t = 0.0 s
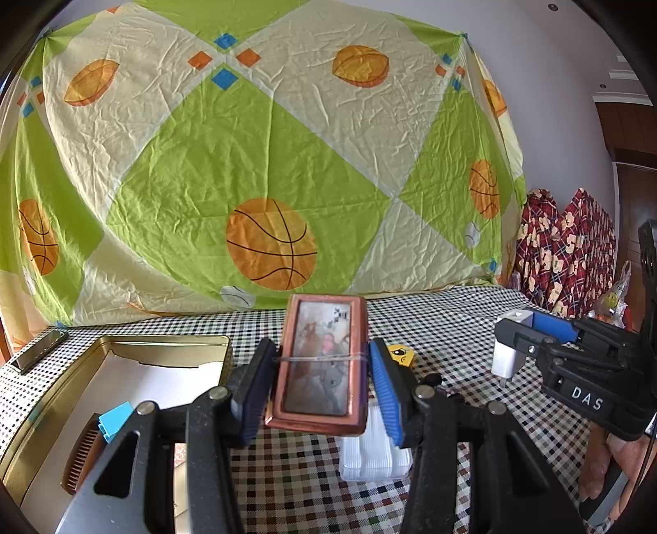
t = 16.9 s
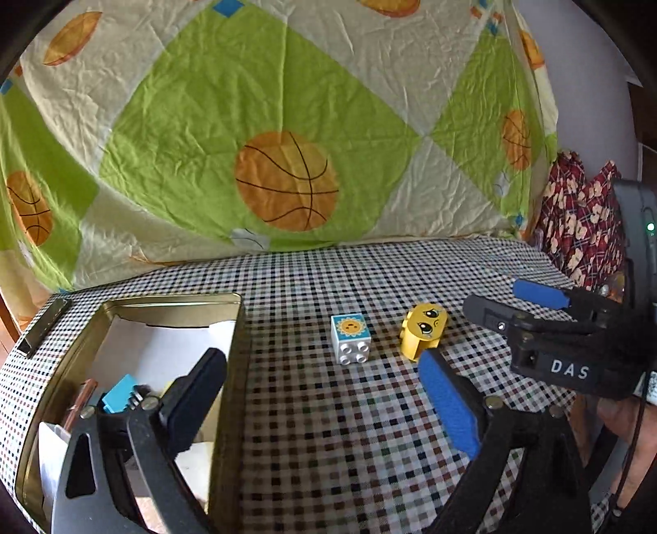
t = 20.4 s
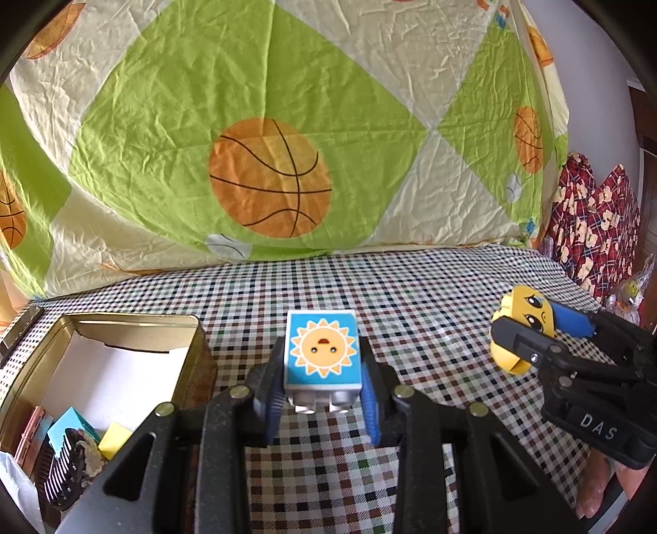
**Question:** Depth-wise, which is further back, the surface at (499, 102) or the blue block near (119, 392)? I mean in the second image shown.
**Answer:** Of the two, the surface at (499, 102) and the blue block near (119, 392), the farther is the surface at (499, 102).

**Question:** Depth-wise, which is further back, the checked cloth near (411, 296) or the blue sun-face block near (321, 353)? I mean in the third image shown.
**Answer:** Out of the checked cloth near (411, 296) and the blue sun-face block near (321, 353), the one further from the camera is the checked cloth.

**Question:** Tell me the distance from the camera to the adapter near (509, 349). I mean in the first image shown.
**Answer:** As far as I can tell, the adapter near (509, 349) is 140 millimetres from the camera.

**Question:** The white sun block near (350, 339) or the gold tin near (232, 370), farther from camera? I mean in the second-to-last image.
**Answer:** Comparing how far the white sun block near (350, 339) and the gold tin near (232, 370) are from the camera, the farther is the white sun block.

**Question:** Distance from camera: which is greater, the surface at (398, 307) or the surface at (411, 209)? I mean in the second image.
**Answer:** Checking the surface at (398, 307) against the surface at (411, 209), the farther from the camera turns out to be the surface at (411, 209).

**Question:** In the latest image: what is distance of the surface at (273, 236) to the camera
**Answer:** The surface at (273, 236) sits 329 millimetres from the camera.

